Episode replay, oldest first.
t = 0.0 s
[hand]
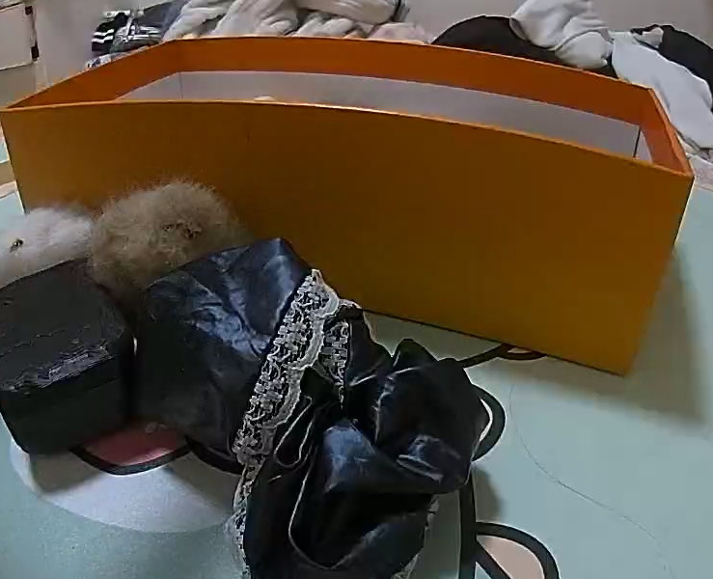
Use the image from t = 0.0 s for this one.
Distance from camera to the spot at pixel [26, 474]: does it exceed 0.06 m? Yes
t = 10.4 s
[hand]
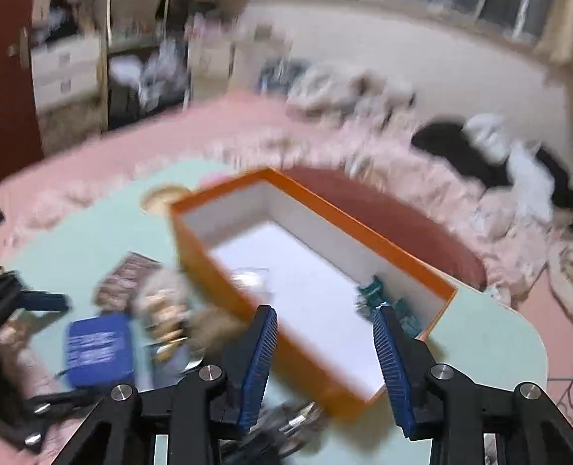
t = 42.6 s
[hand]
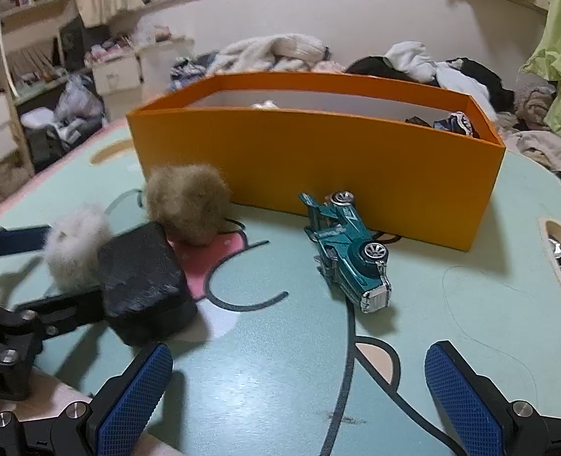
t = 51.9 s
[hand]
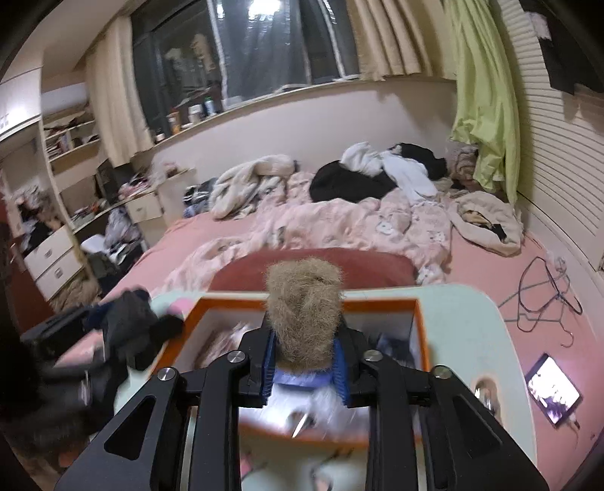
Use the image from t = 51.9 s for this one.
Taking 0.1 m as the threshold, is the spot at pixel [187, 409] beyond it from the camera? No
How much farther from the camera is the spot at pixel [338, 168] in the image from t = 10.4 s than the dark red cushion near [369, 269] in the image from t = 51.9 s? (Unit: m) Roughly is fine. 0.29 m
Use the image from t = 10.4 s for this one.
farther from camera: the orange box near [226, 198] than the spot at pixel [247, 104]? No
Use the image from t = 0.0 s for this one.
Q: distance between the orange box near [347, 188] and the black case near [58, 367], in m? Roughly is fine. 0.09 m
